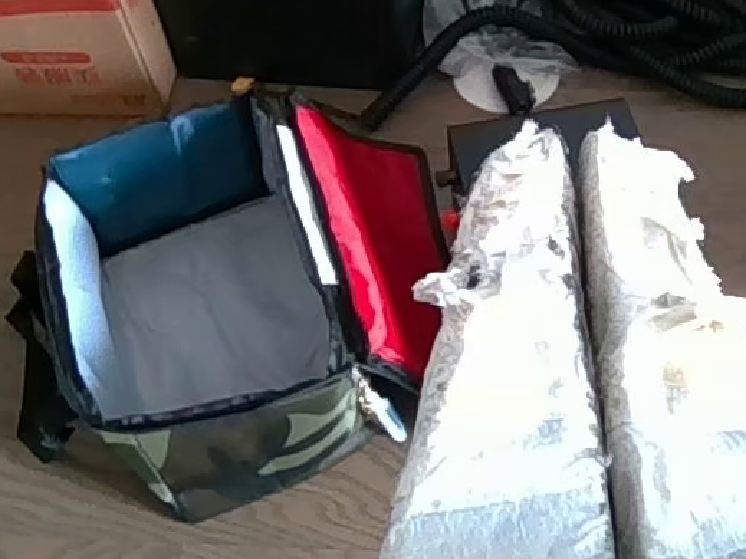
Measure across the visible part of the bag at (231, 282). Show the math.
Actual size ≈ 35.1 cm
Edge pixels: (170, 507), (283, 95)
Size in pixels = √((283 − 170)² + (507 − 95)²) = 427 px
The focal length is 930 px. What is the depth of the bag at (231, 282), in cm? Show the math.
Depth = focal length × actual size / size in pixels = 930 × 35.1 / 427 = 76.4 cm
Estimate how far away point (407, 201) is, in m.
0.91
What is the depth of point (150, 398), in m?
0.79
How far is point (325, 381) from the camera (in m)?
0.64
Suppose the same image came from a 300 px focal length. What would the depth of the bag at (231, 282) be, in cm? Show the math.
Depth = focal length × actual size / size in pixels = 300 × 35.1 / 427 = 24.7 cm
